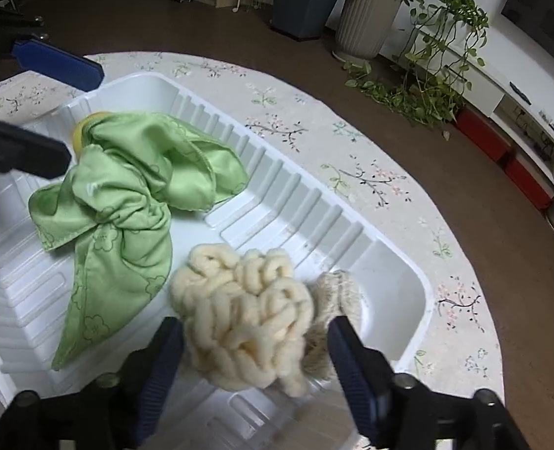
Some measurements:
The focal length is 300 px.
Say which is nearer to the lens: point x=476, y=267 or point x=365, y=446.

Pretty sure it's point x=365, y=446.

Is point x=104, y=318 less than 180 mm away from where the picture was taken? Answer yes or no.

yes

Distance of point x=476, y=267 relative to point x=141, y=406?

Around 1077 mm, point to point.

